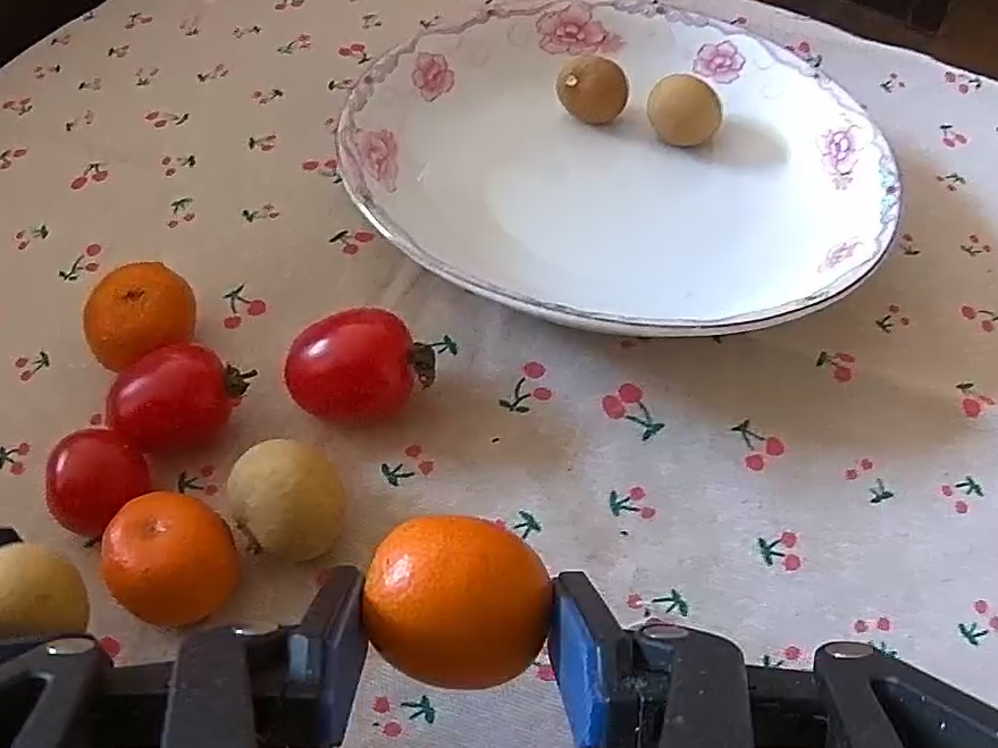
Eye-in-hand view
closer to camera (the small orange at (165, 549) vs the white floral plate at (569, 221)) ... The small orange.
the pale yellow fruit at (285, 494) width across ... 30 millimetres.
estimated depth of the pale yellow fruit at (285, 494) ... 195 millimetres.
